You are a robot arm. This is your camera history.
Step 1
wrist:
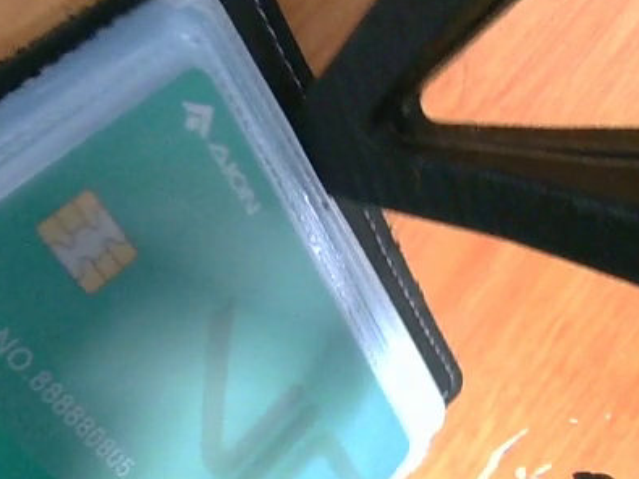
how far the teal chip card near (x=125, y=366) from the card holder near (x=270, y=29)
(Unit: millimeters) The teal chip card near (x=125, y=366) and the card holder near (x=270, y=29) are 55mm apart.
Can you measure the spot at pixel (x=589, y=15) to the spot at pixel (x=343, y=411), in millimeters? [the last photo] distance from the spot at pixel (x=589, y=15) to the spot at pixel (x=343, y=411) is roughly 103mm
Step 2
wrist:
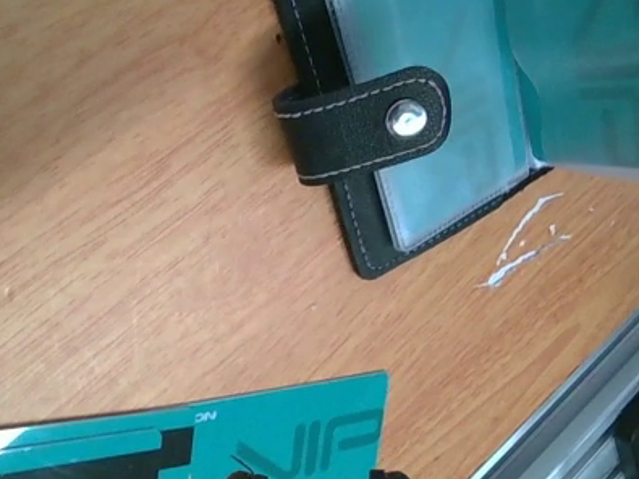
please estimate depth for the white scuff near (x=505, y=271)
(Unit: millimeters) Looking through the camera, the white scuff near (x=505, y=271) is about 232mm away.
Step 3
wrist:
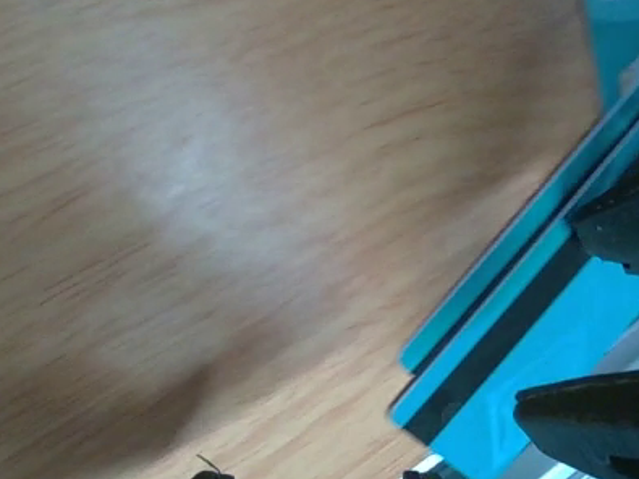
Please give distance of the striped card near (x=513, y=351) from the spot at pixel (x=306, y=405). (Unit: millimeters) The striped card near (x=513, y=351) and the spot at pixel (x=306, y=405) sit about 56mm from each other.
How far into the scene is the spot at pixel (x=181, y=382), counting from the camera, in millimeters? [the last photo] The camera is separated from the spot at pixel (x=181, y=382) by 100mm.
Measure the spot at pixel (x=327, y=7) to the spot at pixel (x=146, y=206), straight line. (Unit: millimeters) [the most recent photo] As the crow flies, the spot at pixel (x=327, y=7) to the spot at pixel (x=146, y=206) is 37mm.
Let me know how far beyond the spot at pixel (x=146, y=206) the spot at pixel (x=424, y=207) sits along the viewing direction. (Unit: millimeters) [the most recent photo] Taking the spot at pixel (x=146, y=206) as the reference, the spot at pixel (x=424, y=207) is farther away by 27mm.
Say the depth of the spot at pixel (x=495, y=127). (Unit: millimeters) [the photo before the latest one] From the look of it, the spot at pixel (x=495, y=127) is 197mm from the camera.
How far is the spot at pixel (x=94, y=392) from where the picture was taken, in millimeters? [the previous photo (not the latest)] The estimated depth of the spot at pixel (x=94, y=392) from the camera is 158mm.
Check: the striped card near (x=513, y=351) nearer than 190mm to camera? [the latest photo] Yes.
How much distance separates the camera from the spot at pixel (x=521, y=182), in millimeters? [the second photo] The depth of the spot at pixel (x=521, y=182) is 215mm.
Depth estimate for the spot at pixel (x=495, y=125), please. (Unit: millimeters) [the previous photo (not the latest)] In camera coordinates, the spot at pixel (x=495, y=125) has a depth of 197mm.
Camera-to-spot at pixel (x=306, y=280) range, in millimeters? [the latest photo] Seen from the camera, the spot at pixel (x=306, y=280) lies at a depth of 105mm.
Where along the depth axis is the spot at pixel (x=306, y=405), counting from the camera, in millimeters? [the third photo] The distance from the camera to the spot at pixel (x=306, y=405) is 116mm.
